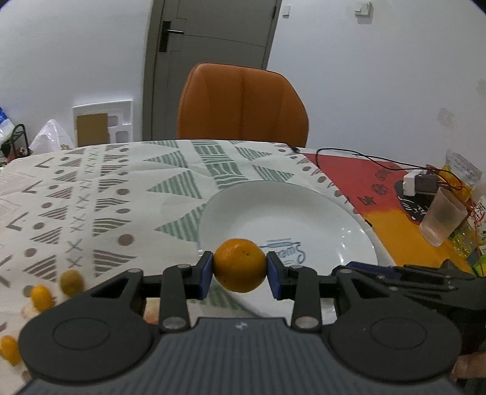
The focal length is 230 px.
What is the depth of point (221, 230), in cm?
24.0
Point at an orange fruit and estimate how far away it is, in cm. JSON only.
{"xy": [240, 262], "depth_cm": 13.0}
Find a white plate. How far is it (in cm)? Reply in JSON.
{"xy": [289, 220], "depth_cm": 29.2}
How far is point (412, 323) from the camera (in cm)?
4.8
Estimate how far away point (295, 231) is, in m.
0.28
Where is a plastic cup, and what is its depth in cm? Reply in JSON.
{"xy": [434, 220], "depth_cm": 32.7}
